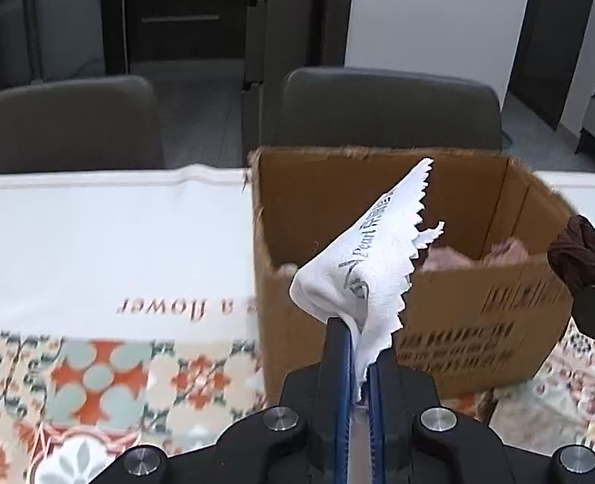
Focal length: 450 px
### Does the spot at (582, 190) appear closer to the camera than the spot at (533, 148) in this picture? True or false?
true

### is the spot at (192, 159) behind the spot at (285, 132) depth-wise
True or false?
true

### Which is at less depth: the spot at (61, 267) or the spot at (448, 168)?
spot at (448, 168)

### distance from camera to the spot at (593, 370)? Give it in cm. Leave out the unit.
35.3

